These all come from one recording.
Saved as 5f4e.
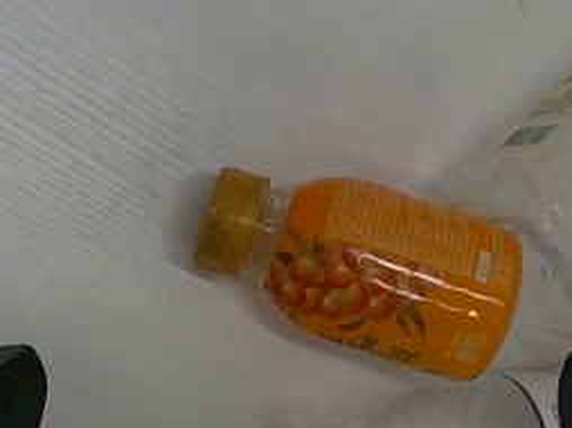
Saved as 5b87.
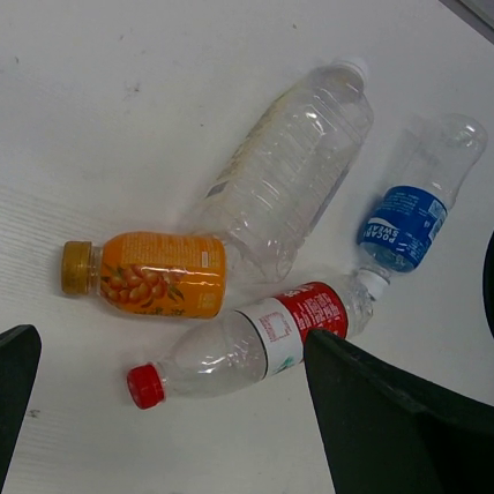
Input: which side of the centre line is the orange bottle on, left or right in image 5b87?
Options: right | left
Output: left
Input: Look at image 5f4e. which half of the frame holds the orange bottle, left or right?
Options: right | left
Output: right
